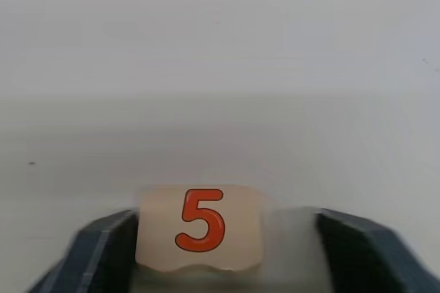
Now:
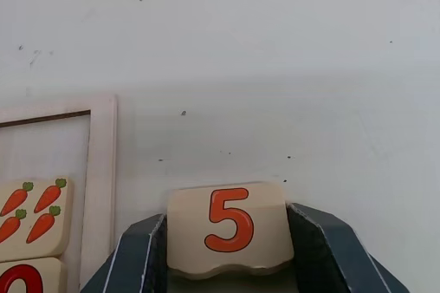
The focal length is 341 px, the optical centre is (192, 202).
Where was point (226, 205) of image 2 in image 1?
moved
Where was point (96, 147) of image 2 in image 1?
out of view
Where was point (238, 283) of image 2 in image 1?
moved
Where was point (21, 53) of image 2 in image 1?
out of view
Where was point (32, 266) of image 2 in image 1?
out of view
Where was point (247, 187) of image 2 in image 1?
moved
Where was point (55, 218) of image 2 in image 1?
out of view
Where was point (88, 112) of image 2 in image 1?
out of view
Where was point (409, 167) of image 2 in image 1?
out of view
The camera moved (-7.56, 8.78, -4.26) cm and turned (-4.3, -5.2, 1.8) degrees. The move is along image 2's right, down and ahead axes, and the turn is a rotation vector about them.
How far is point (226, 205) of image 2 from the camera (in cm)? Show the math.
In image 1: it moved, so can't triangulate
Depth by eye ≈ 10.0 cm
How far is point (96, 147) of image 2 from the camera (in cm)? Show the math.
In image 1: out of view, so can't triangulate
Depth by eye ≈ 12.0 cm
